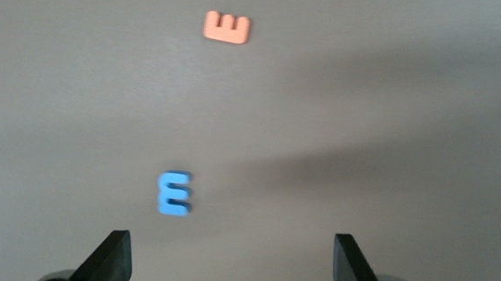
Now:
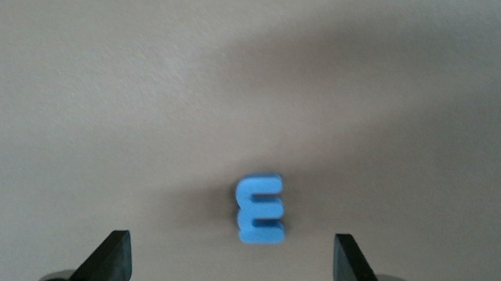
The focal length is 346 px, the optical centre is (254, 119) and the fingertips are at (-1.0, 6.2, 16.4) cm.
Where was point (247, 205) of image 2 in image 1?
[165, 189]
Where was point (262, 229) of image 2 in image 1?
[173, 206]
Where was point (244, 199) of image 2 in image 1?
[163, 185]
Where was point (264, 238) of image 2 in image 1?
[175, 212]
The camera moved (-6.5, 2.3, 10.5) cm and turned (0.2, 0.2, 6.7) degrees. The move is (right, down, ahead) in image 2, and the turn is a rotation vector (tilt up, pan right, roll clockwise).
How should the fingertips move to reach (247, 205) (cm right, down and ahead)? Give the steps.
Match in image 1: (165, 189)
Lens distortion: small
With the camera's turn undone = (165, 189) rotated by (-0.2, -0.2, -6.7) degrees = (173, 200)
Parallax in x = 173 - 247 = -74 px
Pixels from centre = 173 - 254 = -81 px
Depth = (focal length × move right - pixels from centre × move ahead) / parallax = (346 × (-6.5) - (-81) × 10.5) / (-74) = (-2249 - (-850.5)) / (-74) = -1398.5 / (-74) = 18.9 cm
Right of the camera = (x - centre x) × depth / focal length = (247 - 254) × 18.9 / 346 = -0.4 cm
Down from the camera = (y - centre y) × depth / focal length = (205 - 119) × 18.9 / 346 = 4.7 cm
Offset = (right, down, depth) - fingertips = (-0.4, 4.7, 18.9) - (-1.0, 6.2, 16.4) = (0.6, -1.5, 2.5) cm
If I closed now, would that point be between the fingertips? no
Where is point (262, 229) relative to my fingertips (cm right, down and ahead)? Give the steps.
Match in image 1: (173, 206)
Lens distortion: small
With the camera's turn undone = (173, 206) rotated by (-0.2, -0.2, -6.7) degrees = (182, 216)
Parallax in x = 182 - 262 = -80 px
Pixels from centre = 182 - 254 = -72 px
Depth = (focal length × move right - pixels from centre × move ahead) / parallax = (346 × (-6.5) - (-72) × 10.5) / (-80) = (-2249 - (-756)) / (-80) = -1493 / (-80) = 18.7 cm
Right of the camera = (x - centre x) × depth / focal length = (262 - 254) × 18.7 / 346 = 0.4 cm
Down from the camera = (y - centre y) × depth / focal length = (229 - 119) × 18.7 / 346 = 5.9 cm
Offset = (right, down, depth) - fingertips = (0.4, 5.9, 18.7) - (-1.0, 6.2, 16.4) = (1.4, -0.3, 2.3) cm
If I closed now, would that point be between the fingertips? no
